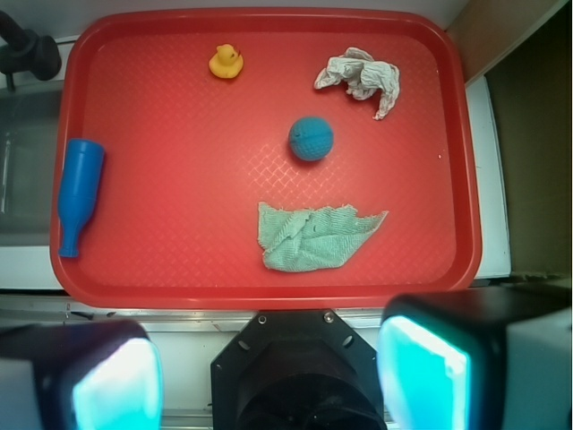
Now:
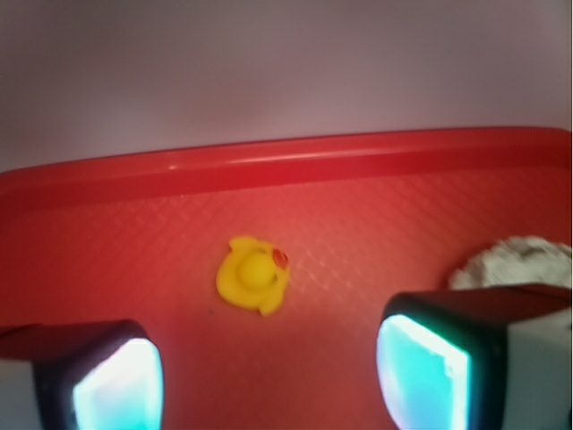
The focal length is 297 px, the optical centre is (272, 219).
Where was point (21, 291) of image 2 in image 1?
[118, 66]
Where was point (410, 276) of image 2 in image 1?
[315, 75]
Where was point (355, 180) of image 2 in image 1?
[294, 28]
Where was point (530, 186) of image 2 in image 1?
[397, 43]
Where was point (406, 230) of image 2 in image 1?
[317, 54]
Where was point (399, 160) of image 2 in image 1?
[318, 19]
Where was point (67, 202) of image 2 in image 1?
[146, 27]
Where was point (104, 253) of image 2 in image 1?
[163, 51]
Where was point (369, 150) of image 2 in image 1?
[301, 12]
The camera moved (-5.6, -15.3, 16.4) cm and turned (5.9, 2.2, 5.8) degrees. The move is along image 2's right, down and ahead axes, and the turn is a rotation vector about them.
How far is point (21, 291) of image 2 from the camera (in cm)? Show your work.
Match in image 1: (118, 66)
Lens distortion: too large to triangulate
Estimated depth ≈ 14.9 cm
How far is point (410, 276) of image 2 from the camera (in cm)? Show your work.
Match in image 1: (315, 75)
Lens distortion: small
Corrected for the turn = (315, 75) rotated by (-5.9, -2.2, -5.8) degrees = (289, 109)
Disparity in y = 109 - 276 = -167 px
Pixels from centre = 109 - 219 = -110 px
Depth = (focal length * move down - pixels from centre * move ahead) / disparity = (297 * (-15.3) - (-110) * 16.4) / (-167) = (-4544.1 - (-1804)) / (-167) = -2740.1 / (-167) = 16.4 cm
